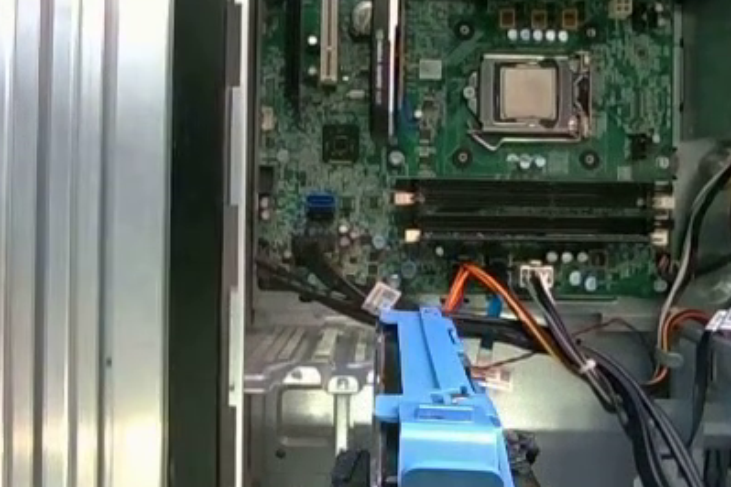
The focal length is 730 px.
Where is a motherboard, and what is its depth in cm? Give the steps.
Location: (466, 77)
Opposite edges: (258, 85), (672, 90)
Apparent size = sqrt((672 - 258)^2 + (90 - 85)^2) = 414 px
Actual size: about 24.4 cm
Distance from the camera = focal length * actual size / apparent size = 730 * 24.4 / 414 = 43.0 cm
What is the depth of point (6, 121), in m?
0.443
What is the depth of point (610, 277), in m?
0.428
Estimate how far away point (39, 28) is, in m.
0.443
